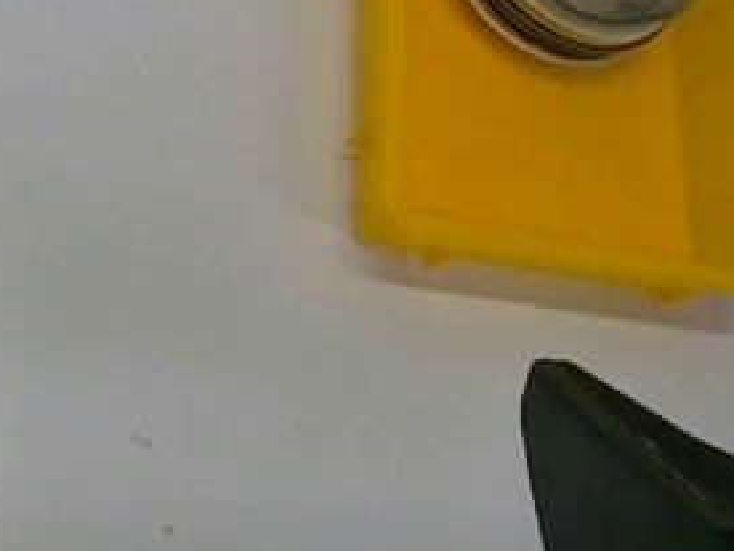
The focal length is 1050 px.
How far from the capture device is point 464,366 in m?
0.540

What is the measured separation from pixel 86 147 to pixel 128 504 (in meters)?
0.165

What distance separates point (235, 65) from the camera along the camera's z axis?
52.8 centimetres

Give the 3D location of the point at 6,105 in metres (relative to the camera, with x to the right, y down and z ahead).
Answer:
(-0.167, -0.079, 0.469)

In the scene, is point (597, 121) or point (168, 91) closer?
point (168, 91)

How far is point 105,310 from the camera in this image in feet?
1.524

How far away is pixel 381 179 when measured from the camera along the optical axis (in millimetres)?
481

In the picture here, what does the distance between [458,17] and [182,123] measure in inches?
7.36

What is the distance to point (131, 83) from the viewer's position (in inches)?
19.65

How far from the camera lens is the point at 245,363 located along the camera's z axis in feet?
1.600

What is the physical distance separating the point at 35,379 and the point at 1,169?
9.7 cm

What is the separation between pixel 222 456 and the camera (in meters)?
0.471

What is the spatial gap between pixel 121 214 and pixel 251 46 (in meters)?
0.119

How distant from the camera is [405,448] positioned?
0.513 metres

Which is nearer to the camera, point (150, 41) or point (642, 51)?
point (150, 41)

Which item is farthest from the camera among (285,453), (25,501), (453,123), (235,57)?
(453,123)

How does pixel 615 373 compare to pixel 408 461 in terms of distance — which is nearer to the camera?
pixel 408 461

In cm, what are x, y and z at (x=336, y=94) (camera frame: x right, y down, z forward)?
(-1.7, -9.5, 55.0)

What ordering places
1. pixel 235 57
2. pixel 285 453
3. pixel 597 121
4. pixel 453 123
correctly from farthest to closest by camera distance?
pixel 597 121 → pixel 453 123 → pixel 235 57 → pixel 285 453

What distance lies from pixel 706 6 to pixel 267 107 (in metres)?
0.294

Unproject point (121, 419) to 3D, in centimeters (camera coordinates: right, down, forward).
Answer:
(-10.9, 6.3, 45.5)

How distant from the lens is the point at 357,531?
49.1cm

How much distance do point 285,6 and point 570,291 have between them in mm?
218
